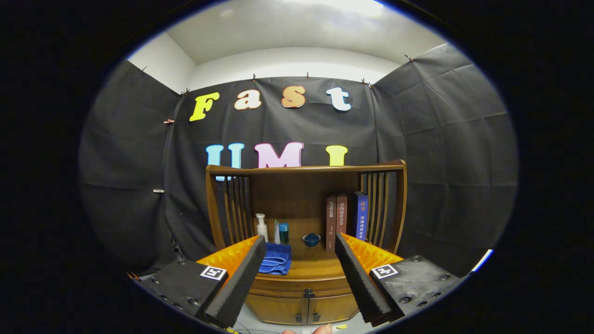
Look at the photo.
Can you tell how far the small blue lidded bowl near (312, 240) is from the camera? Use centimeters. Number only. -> 57.6
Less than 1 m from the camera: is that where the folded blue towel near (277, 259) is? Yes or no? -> yes
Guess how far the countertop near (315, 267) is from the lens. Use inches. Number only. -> 16.5
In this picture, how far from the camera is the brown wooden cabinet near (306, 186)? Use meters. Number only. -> 0.698
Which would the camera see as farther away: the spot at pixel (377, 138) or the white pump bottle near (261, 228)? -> spot at pixel (377, 138)
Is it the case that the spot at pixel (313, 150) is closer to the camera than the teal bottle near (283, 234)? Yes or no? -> no
